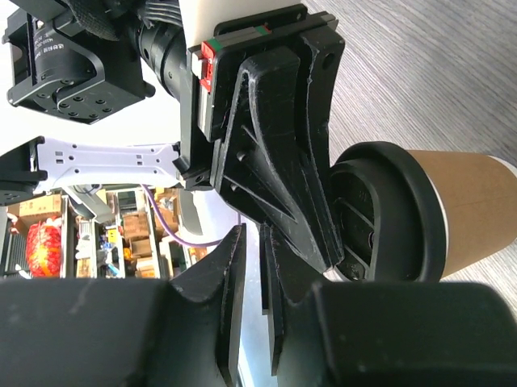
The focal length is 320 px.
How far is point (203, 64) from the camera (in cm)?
12.0
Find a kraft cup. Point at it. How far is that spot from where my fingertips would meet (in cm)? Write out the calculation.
Where the fingertips would meet: at (253, 231), depth ≈ 14.9 cm
Kraft cup: at (474, 185), depth ≈ 15.4 cm
Forward = object depth − fingertip depth = 15.4 − 14.9 = 0.5 cm
Right of the fingertips ≈ 10.9 cm
Down from the fingertips ≈ -2.2 cm
Straight-line distance = √(forward² + right² + down²) = √(0.5² + 10.9² + (-2.2)²) = 11.1 cm
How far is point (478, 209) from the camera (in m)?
0.151
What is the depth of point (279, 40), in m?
0.126
